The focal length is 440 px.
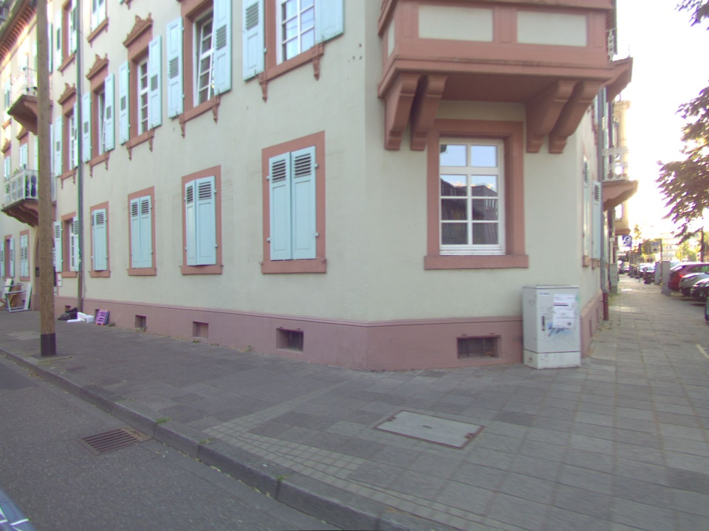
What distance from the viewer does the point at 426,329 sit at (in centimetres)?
582

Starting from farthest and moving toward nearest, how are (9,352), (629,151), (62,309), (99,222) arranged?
(62,309) → (629,151) → (99,222) → (9,352)

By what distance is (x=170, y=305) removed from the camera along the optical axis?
9175 mm

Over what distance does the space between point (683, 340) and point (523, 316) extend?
389 cm

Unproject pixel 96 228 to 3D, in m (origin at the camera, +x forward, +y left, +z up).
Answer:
(11.73, 7.04, 0.98)

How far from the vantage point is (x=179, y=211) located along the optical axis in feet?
29.3

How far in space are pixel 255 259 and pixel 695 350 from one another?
23.2ft

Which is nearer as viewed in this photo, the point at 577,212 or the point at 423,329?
the point at 423,329

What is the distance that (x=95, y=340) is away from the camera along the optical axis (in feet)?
30.8

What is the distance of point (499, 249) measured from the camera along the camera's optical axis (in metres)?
6.29

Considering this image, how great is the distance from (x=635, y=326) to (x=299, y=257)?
780 cm

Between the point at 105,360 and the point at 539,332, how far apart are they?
10.8 metres

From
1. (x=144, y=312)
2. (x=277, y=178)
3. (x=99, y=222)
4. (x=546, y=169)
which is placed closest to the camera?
(x=546, y=169)

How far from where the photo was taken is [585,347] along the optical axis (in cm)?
566

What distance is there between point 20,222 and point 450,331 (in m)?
19.1

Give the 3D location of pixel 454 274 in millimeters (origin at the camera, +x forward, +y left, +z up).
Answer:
(5952, -1330, -109)

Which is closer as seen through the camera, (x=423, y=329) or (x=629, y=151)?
(x=423, y=329)

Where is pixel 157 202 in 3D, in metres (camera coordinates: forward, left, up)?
(9.56, 4.36, 1.36)

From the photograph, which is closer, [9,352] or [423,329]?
[423,329]

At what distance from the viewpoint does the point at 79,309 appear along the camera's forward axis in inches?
497

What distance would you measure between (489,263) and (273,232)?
10.8 feet

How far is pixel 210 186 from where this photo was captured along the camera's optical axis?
8106mm

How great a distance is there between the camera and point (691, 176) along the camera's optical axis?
25.4m
